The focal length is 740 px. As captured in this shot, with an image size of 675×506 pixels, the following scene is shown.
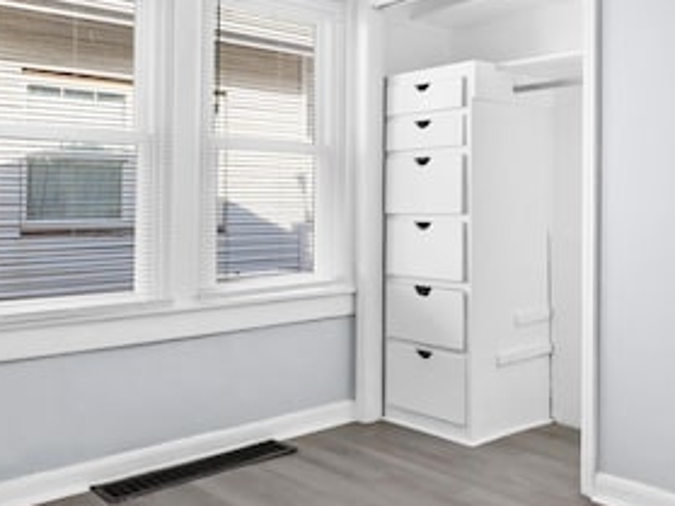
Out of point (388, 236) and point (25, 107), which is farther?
point (388, 236)

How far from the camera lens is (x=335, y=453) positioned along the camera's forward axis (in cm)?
340

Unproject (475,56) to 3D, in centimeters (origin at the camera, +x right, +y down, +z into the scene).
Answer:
(88, -124, 457)

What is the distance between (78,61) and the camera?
307cm

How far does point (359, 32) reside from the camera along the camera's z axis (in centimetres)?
378

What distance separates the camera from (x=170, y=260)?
325cm

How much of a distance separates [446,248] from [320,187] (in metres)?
0.75

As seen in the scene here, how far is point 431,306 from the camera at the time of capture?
3.60 m

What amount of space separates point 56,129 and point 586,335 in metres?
2.19

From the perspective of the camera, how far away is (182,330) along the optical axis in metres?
3.30

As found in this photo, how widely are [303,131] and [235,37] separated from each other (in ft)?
1.89

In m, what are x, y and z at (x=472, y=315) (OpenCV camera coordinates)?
(0.64, 0.28, 3.42)

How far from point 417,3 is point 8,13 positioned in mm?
1865

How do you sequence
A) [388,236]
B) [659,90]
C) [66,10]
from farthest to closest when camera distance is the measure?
[388,236] > [66,10] > [659,90]

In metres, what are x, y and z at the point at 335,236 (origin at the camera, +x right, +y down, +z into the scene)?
(0.00, -0.10, 3.87)

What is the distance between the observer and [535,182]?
367cm

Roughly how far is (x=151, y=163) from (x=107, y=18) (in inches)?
24.6

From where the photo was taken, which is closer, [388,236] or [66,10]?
[66,10]

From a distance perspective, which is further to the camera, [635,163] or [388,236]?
[388,236]

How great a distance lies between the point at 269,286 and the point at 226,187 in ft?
1.70

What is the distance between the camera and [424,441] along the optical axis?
3.53 metres

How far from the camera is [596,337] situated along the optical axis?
9.06ft

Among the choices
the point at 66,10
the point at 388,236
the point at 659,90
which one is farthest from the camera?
the point at 388,236
